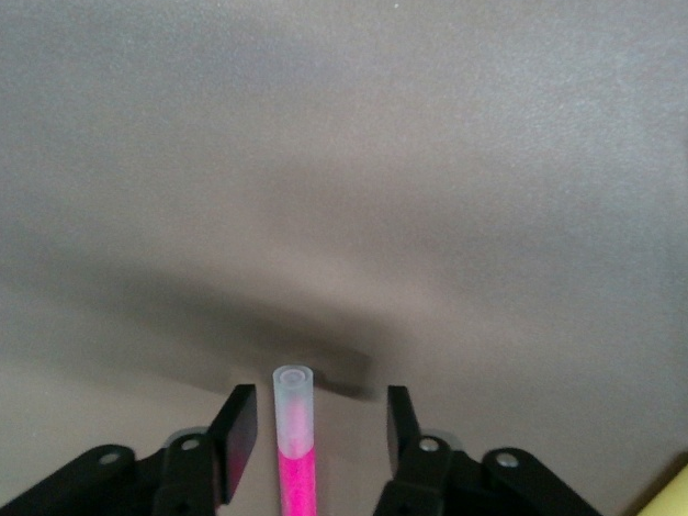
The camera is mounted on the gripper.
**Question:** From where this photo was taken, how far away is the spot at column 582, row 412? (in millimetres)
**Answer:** about 166 mm

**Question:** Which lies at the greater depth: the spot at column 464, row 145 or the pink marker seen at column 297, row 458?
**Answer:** the pink marker seen at column 297, row 458

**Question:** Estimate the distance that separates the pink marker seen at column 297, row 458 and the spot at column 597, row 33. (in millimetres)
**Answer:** about 178 mm

